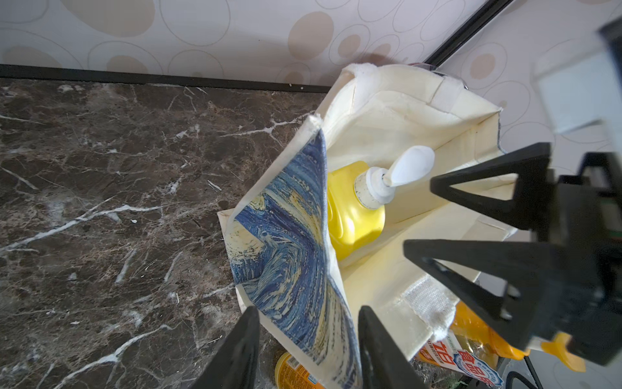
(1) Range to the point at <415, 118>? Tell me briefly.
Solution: Looking through the camera, the point at <415, 118> is about 28.6 cm away.
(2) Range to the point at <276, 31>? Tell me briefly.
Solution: Looking through the camera, the point at <276, 31> is about 42.6 cm away.
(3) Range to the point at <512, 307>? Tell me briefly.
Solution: Looking through the camera, the point at <512, 307> is about 12.0 cm away.
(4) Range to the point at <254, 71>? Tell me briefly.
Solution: Looking through the camera, the point at <254, 71> is about 49.1 cm away.
